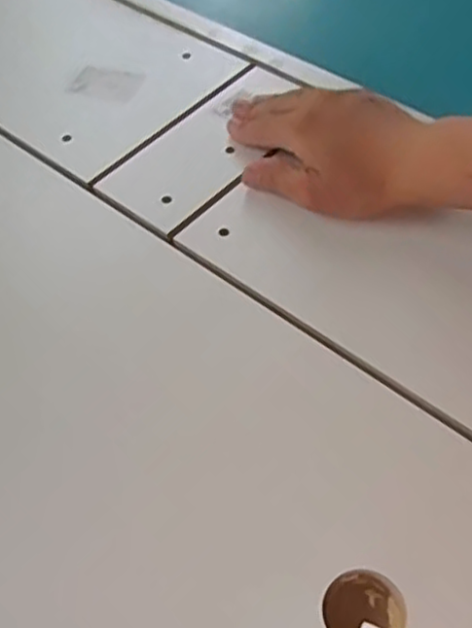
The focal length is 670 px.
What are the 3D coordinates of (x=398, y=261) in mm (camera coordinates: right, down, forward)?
(107, -34, 447)

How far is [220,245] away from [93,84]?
222 mm

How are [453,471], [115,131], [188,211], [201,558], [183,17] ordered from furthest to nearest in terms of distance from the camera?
[183,17] > [115,131] > [188,211] > [201,558] > [453,471]

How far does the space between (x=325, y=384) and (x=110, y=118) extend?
29.9 cm

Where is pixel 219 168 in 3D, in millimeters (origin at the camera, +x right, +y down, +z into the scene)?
(-12, -107, 514)

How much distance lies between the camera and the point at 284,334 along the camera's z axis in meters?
0.42

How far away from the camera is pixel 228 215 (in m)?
0.48

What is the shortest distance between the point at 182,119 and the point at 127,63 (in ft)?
0.30

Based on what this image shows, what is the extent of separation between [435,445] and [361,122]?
0.21 meters

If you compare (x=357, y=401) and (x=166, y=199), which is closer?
(x=357, y=401)

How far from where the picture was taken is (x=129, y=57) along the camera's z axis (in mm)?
607

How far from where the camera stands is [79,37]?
0.63 meters

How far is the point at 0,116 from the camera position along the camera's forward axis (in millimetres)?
574

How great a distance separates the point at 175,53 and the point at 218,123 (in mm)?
103

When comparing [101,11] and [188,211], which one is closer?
[188,211]

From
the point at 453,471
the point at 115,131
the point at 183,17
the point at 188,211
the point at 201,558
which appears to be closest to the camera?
the point at 453,471

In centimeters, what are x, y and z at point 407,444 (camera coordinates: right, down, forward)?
(9.5, 7.3, 36.9)

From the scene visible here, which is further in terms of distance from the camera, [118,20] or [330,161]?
[118,20]

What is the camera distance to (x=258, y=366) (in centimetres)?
42.2

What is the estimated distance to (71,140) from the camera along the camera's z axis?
1.788 ft

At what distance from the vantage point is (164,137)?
1.774 feet

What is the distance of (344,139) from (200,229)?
11.2 centimetres

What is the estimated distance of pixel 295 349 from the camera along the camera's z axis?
16.20 inches
